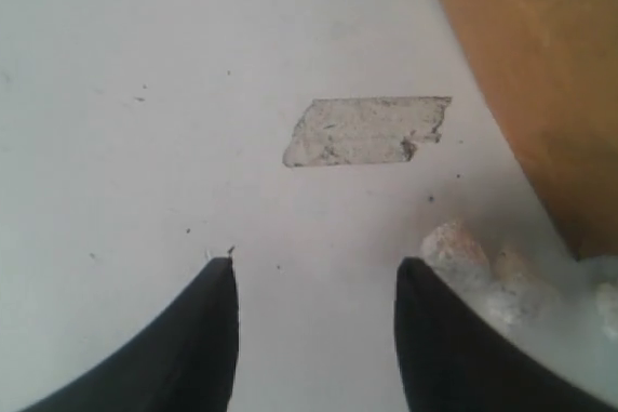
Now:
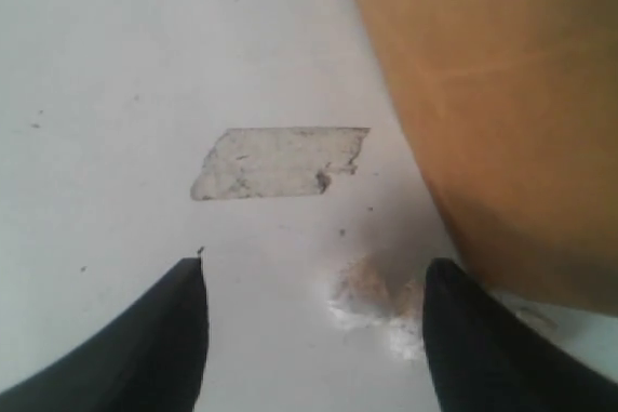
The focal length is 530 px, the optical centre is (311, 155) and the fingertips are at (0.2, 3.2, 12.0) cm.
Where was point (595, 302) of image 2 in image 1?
out of view
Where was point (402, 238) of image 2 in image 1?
[492, 204]
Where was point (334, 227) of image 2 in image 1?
[422, 193]
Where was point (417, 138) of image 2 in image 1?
[503, 102]
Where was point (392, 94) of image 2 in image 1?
[472, 65]
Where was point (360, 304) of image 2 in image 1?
[459, 265]
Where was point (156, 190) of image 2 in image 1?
[250, 158]
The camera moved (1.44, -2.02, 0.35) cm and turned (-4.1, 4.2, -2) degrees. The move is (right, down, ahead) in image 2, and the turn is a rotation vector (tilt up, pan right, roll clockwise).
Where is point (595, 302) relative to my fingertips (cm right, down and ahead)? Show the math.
In image 1: out of view, so can't triangulate
Estimated depth ≈ 11.1 cm
Right of the camera = (x − centre x) × depth / focal length = (595 − 311) × 11.1 / 530 = 5.9 cm
Down from the camera = (y − centre y) × depth / focal length = (302 − 155) × 11.1 / 530 = 3.1 cm
From the fingertips = (right, down, depth) − fingertips = (5.9, 3.1, 11.1) − (0.2, 3.2, 12.0) = (5.7, -0.1, -0.9) cm
If I closed now, would that point be between the fingertips? no
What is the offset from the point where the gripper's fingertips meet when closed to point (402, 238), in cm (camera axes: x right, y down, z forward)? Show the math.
In image 1: (492, 204)
Lens distortion: small
With the camera's turn undone = (492, 204) rotated by (4.1, -4.2, 2) degrees = (448, 171)
Parallax in y = 171 − 238 = -67 px
Pixels from centre = 171 − 155 = 16 px
Depth = (focal length × move down − pixels from centre × move ahead) / parallax = (530 × (-2.02) − 16 × 0.35) / (-67) = (-1070.6 − 5.6) / (-67) = -1076.2 / (-67) = 16.1 cm
Right of the camera = (x − centre x) × depth / focal length = (402 − 311) × 16.1 / 530 = 2.8 cm
Down from the camera = (y − centre y) × depth / focal length = (238 − 155) × 16.1 / 530 = 2.5 cm
From the fingertips = (right, down, depth) − fingertips = (2.8, 2.5, 16.1) − (0.2, 3.2, 12.0) = (2.6, -0.7, 4.1) cm
If I closed now, would that point be between the fingertips? no
